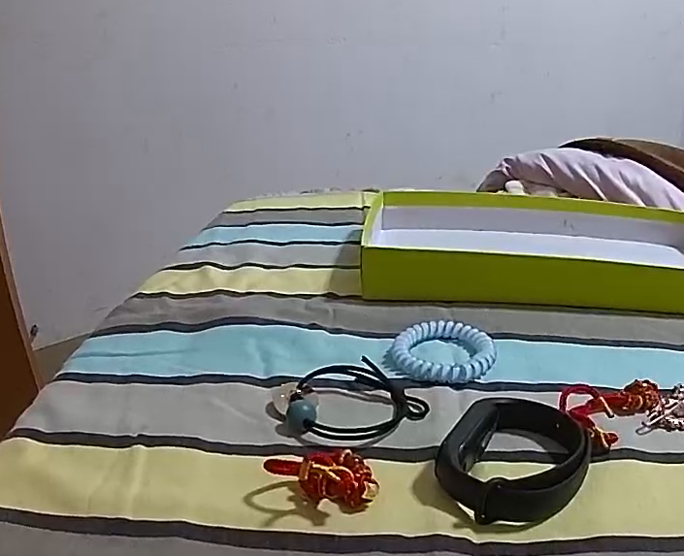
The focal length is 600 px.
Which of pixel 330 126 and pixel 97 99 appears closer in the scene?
pixel 97 99

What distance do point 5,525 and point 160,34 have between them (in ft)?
4.031

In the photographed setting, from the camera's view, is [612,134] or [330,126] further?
[612,134]

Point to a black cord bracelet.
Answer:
(345, 404)

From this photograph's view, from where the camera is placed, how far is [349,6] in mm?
1328

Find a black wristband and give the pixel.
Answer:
(514, 461)

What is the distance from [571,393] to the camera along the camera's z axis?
26.1 cm

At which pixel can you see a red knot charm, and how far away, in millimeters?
(325,477), 208 millimeters

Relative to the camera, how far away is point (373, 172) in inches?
59.15

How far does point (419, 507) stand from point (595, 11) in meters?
1.733

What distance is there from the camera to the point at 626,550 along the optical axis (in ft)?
0.558

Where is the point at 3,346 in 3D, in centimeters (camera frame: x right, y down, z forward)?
(-62.6, 7.9, 96.6)

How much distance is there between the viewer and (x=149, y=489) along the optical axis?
21.7cm

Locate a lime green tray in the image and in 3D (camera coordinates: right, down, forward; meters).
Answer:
(565, 276), at (0.133, -0.004, 0.343)

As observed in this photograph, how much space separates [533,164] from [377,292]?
0.590m

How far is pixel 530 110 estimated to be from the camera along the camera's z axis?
5.210 ft

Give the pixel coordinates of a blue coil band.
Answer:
(443, 353)

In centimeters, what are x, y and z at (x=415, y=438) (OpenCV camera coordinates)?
(3.0, 6.6, 23.9)

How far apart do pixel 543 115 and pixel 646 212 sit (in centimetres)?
125.1

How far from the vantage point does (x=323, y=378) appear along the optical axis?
0.286m

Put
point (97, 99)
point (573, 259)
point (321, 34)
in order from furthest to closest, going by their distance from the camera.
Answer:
point (321, 34)
point (97, 99)
point (573, 259)

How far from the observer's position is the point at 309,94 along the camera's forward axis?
54.36 inches
